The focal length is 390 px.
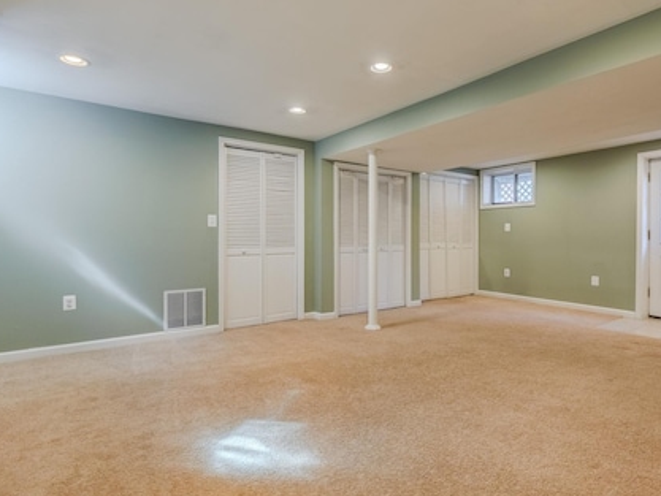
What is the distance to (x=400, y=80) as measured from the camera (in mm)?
3069

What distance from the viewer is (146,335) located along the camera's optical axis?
4.16 metres

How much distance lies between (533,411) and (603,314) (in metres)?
3.76

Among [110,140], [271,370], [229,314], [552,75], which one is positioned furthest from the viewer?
[229,314]

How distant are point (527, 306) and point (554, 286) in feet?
1.75

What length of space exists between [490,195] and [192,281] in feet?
17.1

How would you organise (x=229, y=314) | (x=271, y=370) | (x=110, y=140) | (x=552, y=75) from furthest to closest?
(x=229, y=314) > (x=110, y=140) > (x=271, y=370) > (x=552, y=75)

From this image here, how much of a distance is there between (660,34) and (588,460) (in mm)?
2239

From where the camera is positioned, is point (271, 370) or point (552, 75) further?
point (271, 370)

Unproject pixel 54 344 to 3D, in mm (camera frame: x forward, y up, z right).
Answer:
(3750, -856, -2443)

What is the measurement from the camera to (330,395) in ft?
8.83

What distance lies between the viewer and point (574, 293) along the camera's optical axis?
18.4 feet

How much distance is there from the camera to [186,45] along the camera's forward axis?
103 inches

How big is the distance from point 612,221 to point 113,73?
5.98m

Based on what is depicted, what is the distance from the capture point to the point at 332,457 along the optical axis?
6.32 feet

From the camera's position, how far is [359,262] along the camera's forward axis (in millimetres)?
5567

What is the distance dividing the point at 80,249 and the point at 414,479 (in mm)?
3550

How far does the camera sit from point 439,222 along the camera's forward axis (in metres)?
6.53

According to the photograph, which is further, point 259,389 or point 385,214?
point 385,214

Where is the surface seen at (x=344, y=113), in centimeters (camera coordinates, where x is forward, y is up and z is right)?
(396, 138, 17)

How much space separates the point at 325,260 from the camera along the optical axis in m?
5.24

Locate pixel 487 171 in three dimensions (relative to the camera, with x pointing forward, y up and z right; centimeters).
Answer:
(685, 138, 286)
